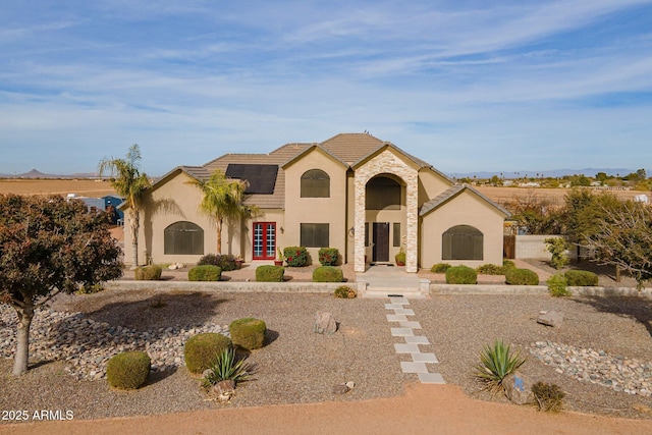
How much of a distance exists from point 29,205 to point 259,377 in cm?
760

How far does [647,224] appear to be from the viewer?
590 inches

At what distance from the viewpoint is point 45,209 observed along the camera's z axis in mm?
12352

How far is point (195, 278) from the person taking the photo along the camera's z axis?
21062mm

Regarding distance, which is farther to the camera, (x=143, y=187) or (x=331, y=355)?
(x=143, y=187)

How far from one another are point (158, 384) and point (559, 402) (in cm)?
967

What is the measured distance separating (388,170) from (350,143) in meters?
5.90

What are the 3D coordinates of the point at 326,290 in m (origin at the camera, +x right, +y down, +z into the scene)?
(0.02, 3.25, 20.38)

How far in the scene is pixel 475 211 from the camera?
25.0 m

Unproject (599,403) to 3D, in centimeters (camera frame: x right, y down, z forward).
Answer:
(639, 435, 1074)

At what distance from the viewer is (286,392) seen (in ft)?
37.0

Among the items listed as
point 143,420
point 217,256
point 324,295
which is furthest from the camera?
point 217,256

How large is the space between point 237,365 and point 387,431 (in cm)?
426

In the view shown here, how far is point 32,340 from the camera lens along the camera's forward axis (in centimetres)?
1448

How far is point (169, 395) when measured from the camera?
11094 mm

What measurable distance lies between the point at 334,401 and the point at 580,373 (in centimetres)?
688

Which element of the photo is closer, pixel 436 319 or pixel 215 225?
pixel 436 319

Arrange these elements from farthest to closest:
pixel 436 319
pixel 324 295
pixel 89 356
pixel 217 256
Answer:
1. pixel 217 256
2. pixel 324 295
3. pixel 436 319
4. pixel 89 356

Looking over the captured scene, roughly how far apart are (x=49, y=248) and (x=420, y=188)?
19884 mm

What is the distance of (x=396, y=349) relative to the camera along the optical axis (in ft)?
45.7

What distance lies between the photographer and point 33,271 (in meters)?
11.0

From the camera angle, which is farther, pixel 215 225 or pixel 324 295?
pixel 215 225

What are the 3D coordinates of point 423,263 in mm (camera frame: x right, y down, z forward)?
(5341, 2517, 25250)
